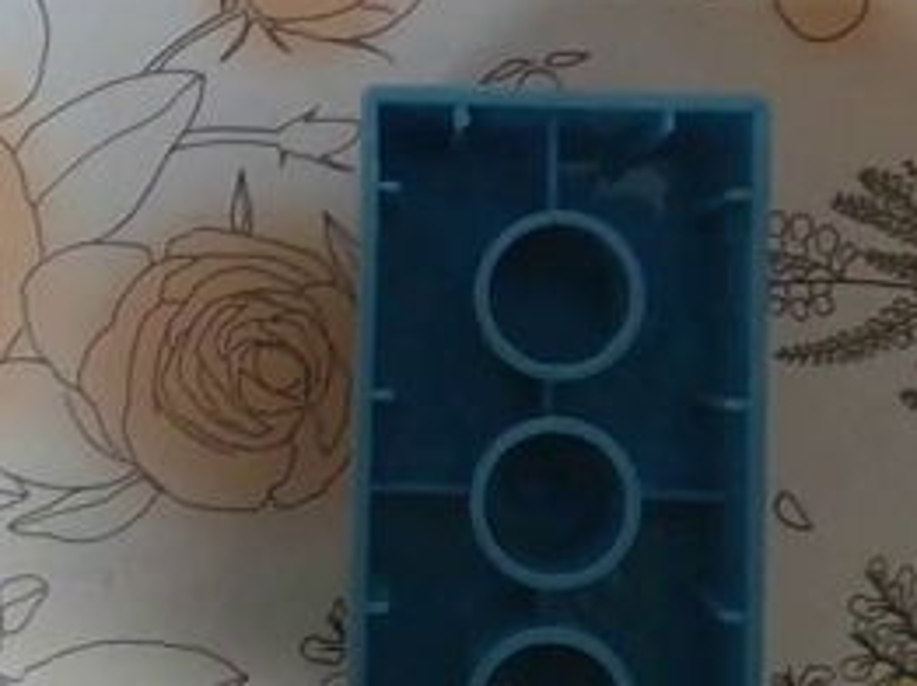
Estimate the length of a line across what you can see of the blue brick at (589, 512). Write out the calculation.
Physical span: about 3.2 cm
Endpoints: (358, 506), (761, 517)
Span in pixels = sqrt((761 - 358)^2 + (517 - 506)^2) = 403 px
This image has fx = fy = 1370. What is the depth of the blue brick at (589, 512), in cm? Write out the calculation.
Depth = focal length * physical span / span in pixels = 1370 * 3.2 / 403 = 10.9 cm
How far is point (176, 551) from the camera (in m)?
0.127
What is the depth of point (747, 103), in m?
0.104
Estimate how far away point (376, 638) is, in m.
0.110
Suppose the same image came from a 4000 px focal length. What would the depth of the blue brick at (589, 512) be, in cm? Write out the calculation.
Depth = focal length * physical span / span in pixels = 4000 * 3.2 / 403 = 31.8 cm
